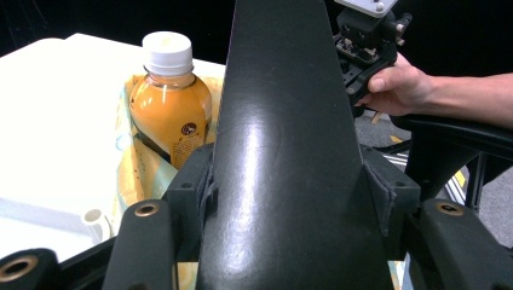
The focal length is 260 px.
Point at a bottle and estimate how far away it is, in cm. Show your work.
Pixel: (169, 96)
Opposite edges: (159, 153), (186, 37)
Apparent size = √((186 − 159)² + (153 − 37)²) = 119 px
Actual size ≈ 8.4 cm
Distance = focal length × actual size ÷ apparent size = 260 × 8.4 ÷ 119 = 18.4 cm
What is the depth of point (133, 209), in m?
0.068
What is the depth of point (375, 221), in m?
0.075
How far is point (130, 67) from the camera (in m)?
0.442
